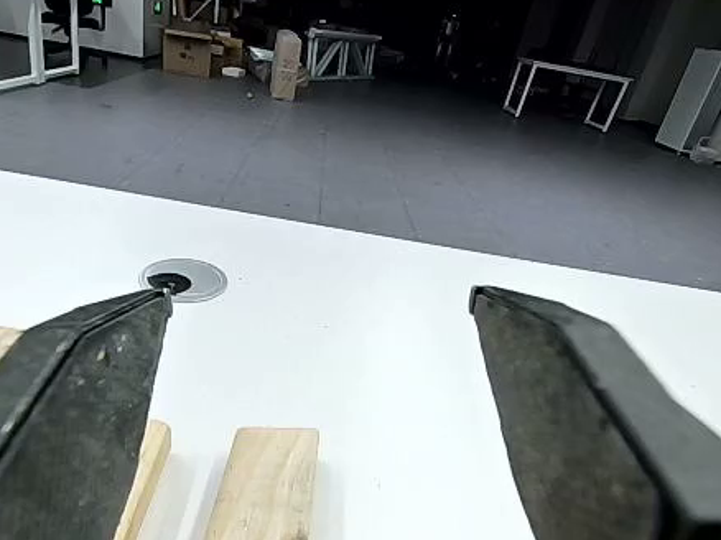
Q: Is pixel (96, 442) further away from the camera than pixel (349, 333)?
A: No
Q: Is pixel (323, 404) further away from the camera than pixel (73, 438)?
A: Yes
Q: Is pixel (106, 316) further away from the camera than pixel (353, 316)?
A: No
Q: Is the separation between pixel (614, 356) and the camera under 100 mm?
A: Yes
Q: Pixel (353, 316) from pixel (323, 404), distance in millimetres? Leave out the unit.
A: 87
